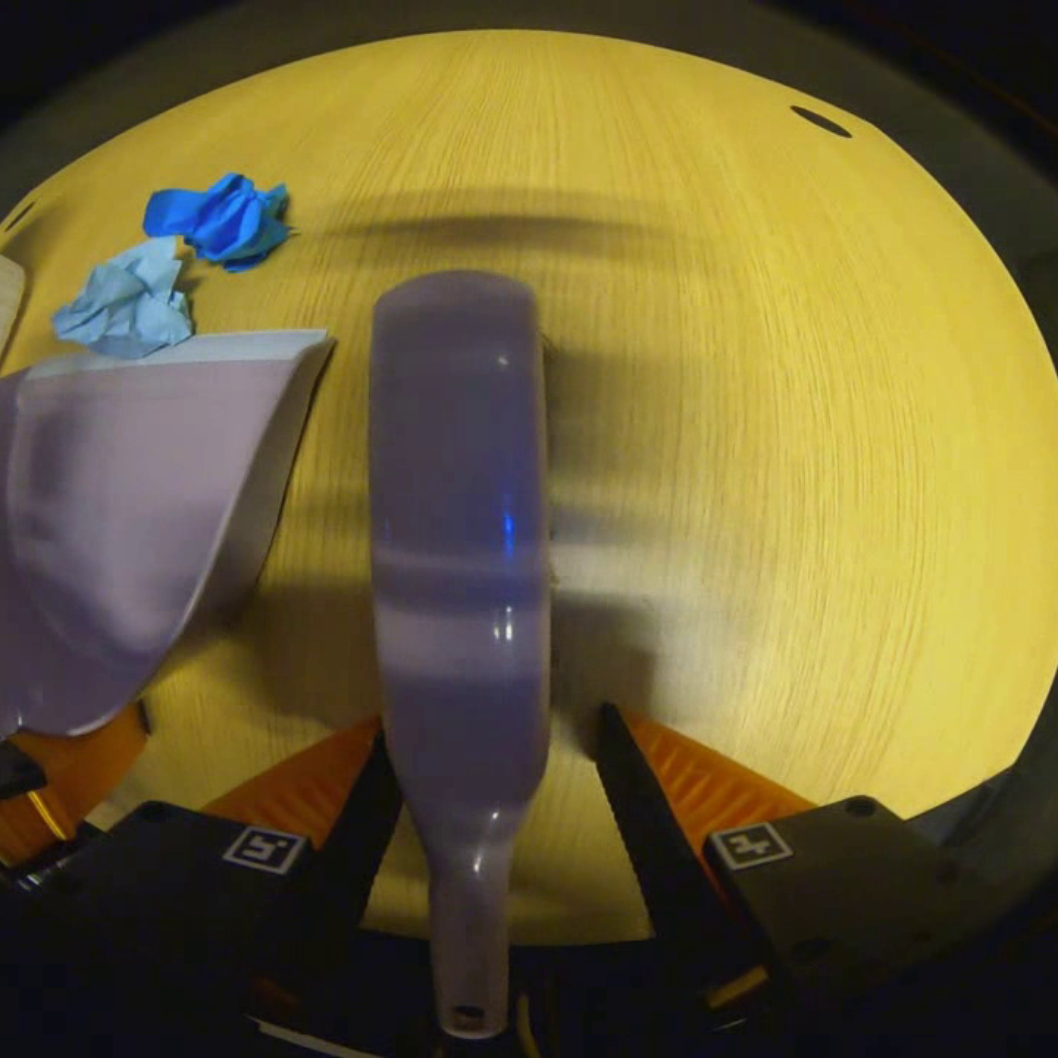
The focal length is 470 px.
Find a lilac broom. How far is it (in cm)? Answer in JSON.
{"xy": [459, 515], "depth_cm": 8.5}
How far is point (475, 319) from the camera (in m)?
0.083
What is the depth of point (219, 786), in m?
0.156
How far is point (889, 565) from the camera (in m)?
0.119
